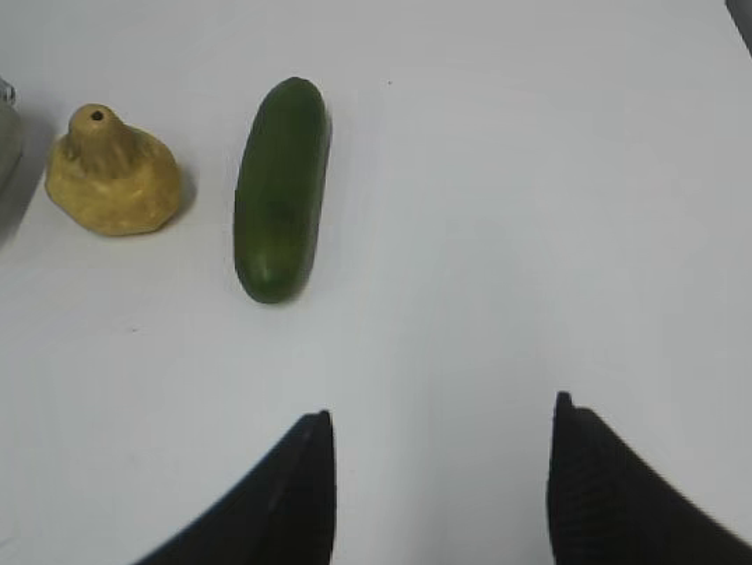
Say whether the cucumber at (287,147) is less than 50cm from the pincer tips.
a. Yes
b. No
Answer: a
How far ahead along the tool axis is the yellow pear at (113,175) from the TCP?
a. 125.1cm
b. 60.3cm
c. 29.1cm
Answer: c
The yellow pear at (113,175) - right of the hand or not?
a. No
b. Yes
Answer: a
